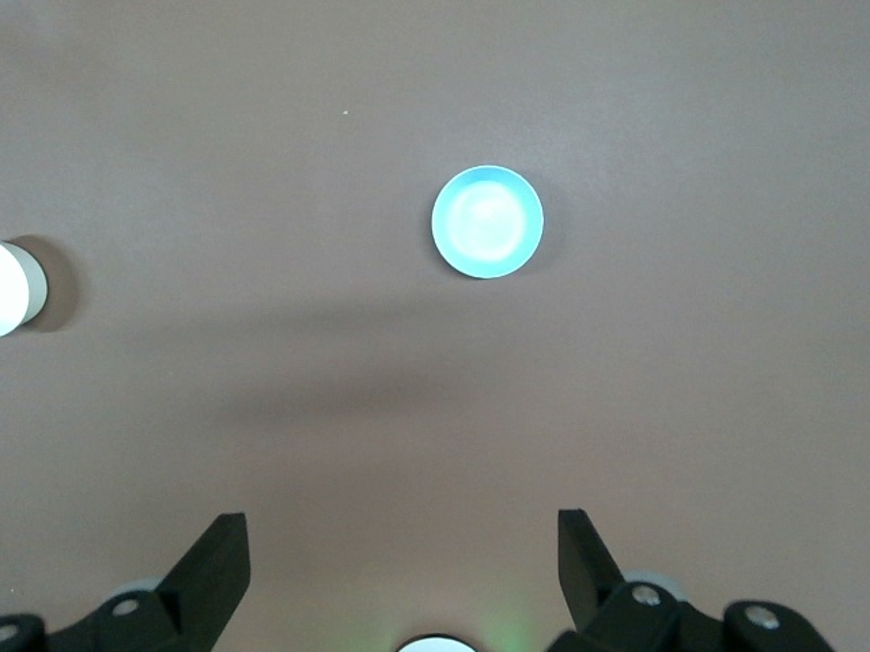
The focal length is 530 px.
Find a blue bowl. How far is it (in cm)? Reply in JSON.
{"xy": [487, 222], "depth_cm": 60.5}
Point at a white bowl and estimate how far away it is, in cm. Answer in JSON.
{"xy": [15, 288], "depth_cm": 58.0}
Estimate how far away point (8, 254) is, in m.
0.57
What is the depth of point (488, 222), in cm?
60.5
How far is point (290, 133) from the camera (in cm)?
59.5
